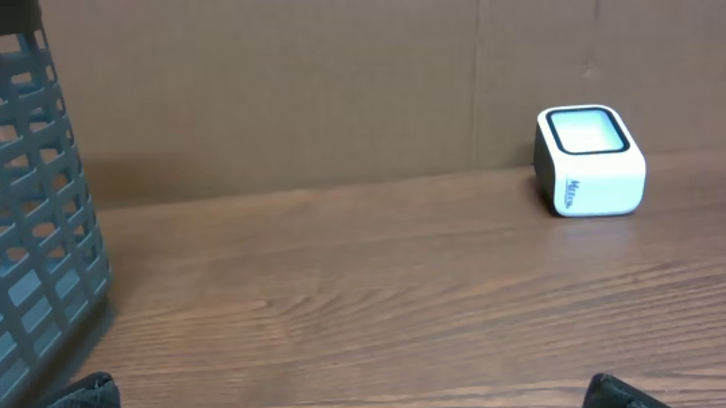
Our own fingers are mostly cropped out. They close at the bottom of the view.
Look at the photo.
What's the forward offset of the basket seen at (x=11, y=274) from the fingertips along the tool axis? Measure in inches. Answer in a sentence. Counting only the direction the gripper points, the basket seen at (x=11, y=274) is ahead of the jaw tips by 6 in.
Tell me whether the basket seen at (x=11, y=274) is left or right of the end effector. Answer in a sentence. The basket seen at (x=11, y=274) lies to the gripper's left.
